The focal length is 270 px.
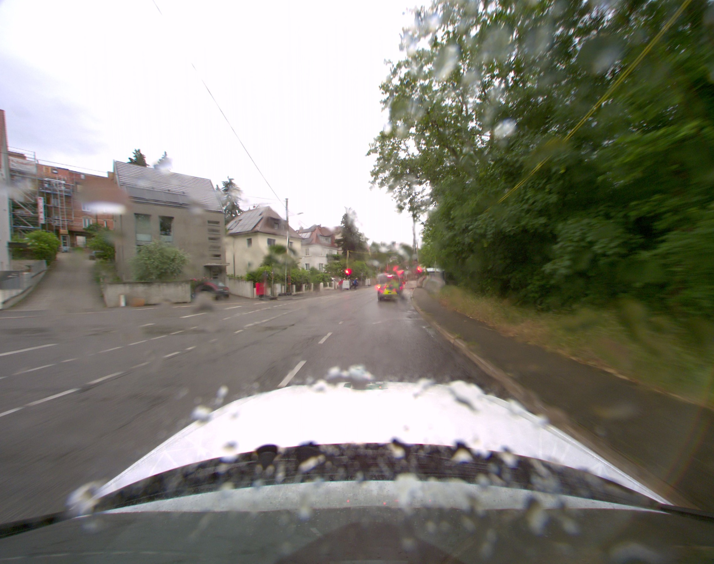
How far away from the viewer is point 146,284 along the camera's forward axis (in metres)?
16.9

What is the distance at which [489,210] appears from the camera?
29.7 feet

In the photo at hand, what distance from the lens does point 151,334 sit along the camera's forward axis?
27.3ft

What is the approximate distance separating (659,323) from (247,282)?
75.9 feet

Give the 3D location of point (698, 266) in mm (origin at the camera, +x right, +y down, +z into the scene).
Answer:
(4732, -199, 3762)

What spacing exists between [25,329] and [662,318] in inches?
663

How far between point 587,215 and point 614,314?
102 inches

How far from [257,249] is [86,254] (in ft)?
103

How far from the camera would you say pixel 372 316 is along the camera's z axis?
11.8 metres

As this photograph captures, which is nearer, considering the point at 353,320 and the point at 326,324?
the point at 326,324

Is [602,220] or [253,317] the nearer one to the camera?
[602,220]

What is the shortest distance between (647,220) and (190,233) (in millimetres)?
29708

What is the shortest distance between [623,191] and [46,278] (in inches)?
1597

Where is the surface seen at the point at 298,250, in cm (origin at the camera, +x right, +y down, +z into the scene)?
(-993, -457, 4170)

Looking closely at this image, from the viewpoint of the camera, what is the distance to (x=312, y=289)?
107 ft

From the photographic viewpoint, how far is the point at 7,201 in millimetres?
22935

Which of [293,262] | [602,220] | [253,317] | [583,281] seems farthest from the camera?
[293,262]

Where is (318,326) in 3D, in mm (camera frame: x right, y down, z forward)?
(-1489, 1565, 9168)

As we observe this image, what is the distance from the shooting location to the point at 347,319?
34.9 ft

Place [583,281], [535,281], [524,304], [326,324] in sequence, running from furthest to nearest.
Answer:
[524,304]
[326,324]
[535,281]
[583,281]

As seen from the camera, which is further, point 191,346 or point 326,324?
point 326,324

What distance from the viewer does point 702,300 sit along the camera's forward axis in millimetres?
3780

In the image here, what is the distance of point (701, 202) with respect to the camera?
14.2 ft
